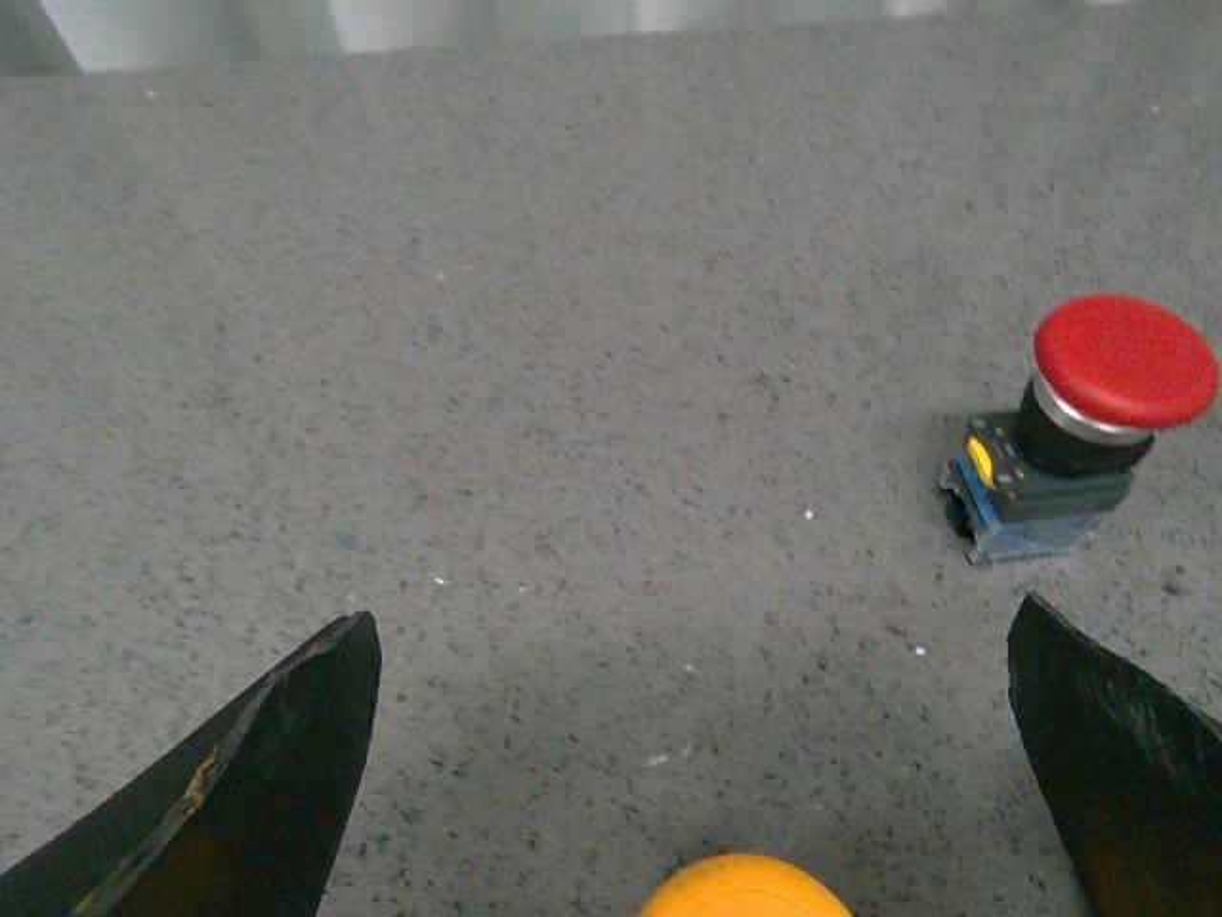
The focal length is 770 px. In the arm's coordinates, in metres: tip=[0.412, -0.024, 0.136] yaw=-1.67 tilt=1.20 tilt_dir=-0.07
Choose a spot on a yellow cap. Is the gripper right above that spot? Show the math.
Yellow cap: at (745, 891)
Going straight down, the gripper lands at: (663, 822)
Gap right in the picture ≈ 0.010 m
Gap up in the picture ≈ -0.027 m
Picture right, in the arm's axes = (cos(yaw), sin(yaw)) = (cos(-1.67), sin(-1.67)) = (-0.099, -0.995)
Picture up, in the arm's axes = (-sin(yaw), cos(yaw)) = (0.995, -0.099)
Move = gap right × picture right + gap up × picture up = 0.010 × (-0.099, -0.995) + (-0.027) × (0.995, -0.099) = (-0.028, -0.007) m
Goal = tip + move = (0.412, -0.024) + (-0.028, -0.007) = (0.384, -0.031) m
Length of the move = √((-0.028)² + (-0.007)²) = 0.029 m
Lined up (within 0.02 m)? 0.029 ≥ 0.02, so no
